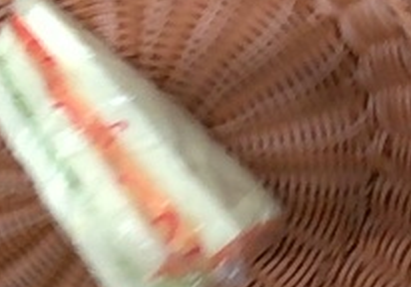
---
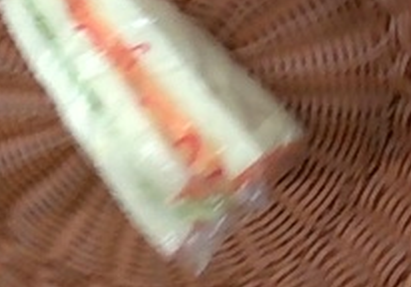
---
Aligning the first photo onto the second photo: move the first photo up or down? up
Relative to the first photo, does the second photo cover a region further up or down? down
